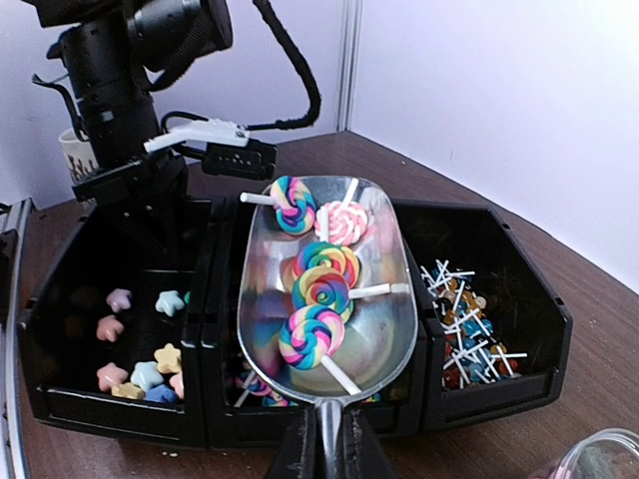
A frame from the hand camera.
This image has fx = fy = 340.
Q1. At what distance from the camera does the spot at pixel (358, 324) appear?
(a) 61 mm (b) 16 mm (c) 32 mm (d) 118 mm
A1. d

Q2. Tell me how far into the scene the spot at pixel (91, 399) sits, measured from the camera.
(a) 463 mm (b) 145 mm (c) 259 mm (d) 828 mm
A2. b

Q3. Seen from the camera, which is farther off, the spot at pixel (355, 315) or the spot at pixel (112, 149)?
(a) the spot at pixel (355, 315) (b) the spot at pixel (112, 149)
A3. b

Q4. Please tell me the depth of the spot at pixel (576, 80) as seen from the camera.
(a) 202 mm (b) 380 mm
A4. b

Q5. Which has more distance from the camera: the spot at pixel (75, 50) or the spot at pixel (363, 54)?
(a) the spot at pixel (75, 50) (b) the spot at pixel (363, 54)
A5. b

